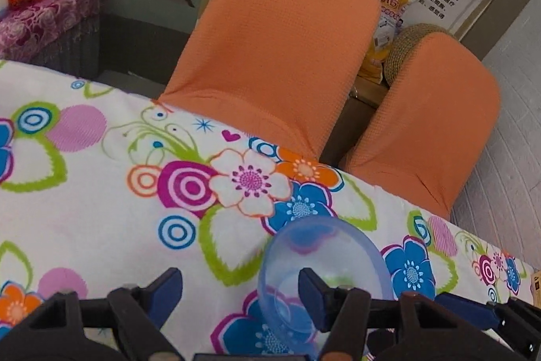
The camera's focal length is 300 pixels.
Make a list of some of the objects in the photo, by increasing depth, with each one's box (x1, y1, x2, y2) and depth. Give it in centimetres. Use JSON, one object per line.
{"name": "translucent blue plastic bowl", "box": [258, 216, 394, 359], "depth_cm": 22.7}
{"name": "orange chair", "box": [344, 33, 500, 220], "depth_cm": 67.7}

